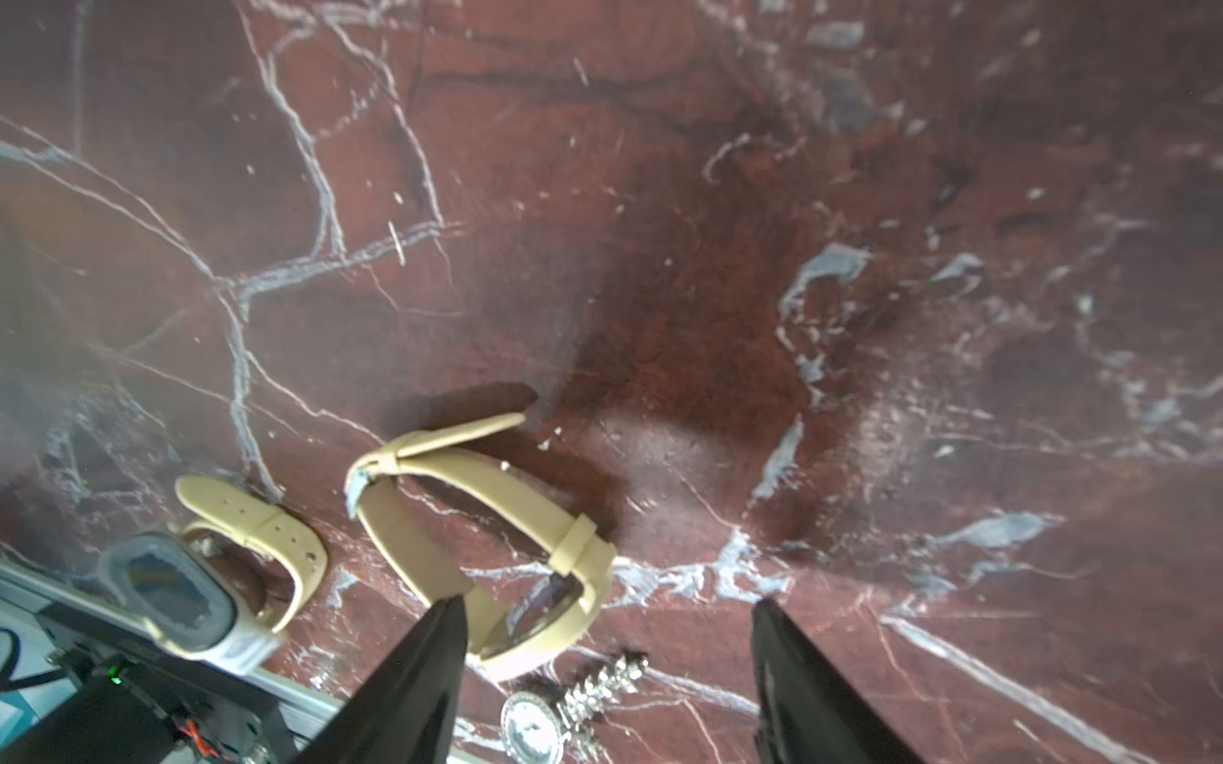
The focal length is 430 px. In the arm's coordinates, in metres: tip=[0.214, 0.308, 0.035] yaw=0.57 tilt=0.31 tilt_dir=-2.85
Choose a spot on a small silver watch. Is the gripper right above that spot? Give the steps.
Small silver watch: at (533, 727)
Spot straight below the gripper: (608, 604)
Error right in the picture ≈ -0.032 m
Error up in the picture ≈ -0.085 m
Picture right, in the arm's axes = (cos(yaw), sin(yaw)) = (cos(0.57), sin(0.57)) = (0.842, 0.540)
Picture up, in the arm's axes = (-sin(yaw), cos(yaw)) = (-0.540, 0.842)
Move = error right × picture right + error up × picture up = -0.032 × (0.842, 0.540) + (-0.085) × (-0.540, 0.842) = (0.019, -0.089) m
New position = tip + move = (0.214, 0.308) + (0.019, -0.089) = (0.233, 0.219) m
Length of the move = √(0.019² + (-0.089)²) = 0.091 m
Lined up (within 0.02 m)? 0.091 ≥ 0.02, so no
